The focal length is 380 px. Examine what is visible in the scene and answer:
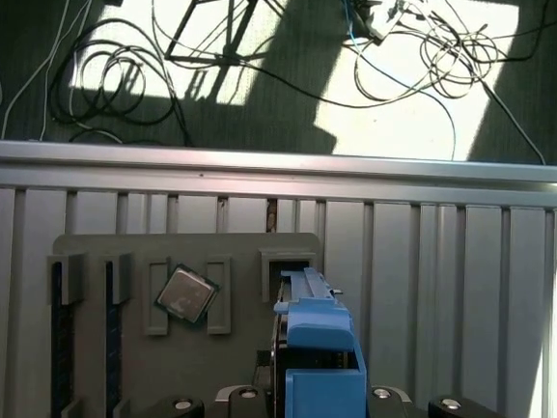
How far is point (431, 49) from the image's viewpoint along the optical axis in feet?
3.97

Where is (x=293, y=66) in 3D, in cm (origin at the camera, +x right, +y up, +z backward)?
(4.8, 44.1, -118.7)

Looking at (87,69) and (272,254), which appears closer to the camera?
(272,254)

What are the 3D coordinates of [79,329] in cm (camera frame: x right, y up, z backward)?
(-15.3, -9.3, -29.2)

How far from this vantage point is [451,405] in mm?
103

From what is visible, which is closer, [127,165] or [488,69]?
[127,165]

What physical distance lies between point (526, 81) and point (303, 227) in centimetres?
126.9

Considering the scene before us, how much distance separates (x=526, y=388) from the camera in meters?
0.32

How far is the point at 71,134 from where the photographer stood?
114.7cm

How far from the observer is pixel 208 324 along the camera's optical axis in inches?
11.32

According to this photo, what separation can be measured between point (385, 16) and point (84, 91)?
3.123 feet

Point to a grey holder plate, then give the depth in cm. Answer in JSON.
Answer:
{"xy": [237, 247], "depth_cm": 30.0}

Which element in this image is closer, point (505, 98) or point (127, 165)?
point (127, 165)

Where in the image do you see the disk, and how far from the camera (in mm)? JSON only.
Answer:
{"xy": [319, 369], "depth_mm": 110}

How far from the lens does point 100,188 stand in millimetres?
308

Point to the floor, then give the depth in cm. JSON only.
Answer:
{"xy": [401, 49], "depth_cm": 120.5}

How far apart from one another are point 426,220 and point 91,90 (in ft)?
3.75

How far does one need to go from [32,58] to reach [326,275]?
1.25 meters

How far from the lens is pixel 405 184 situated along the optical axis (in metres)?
0.32

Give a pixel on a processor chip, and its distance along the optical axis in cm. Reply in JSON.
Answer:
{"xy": [186, 292], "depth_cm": 28.6}

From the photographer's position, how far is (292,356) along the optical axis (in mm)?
111
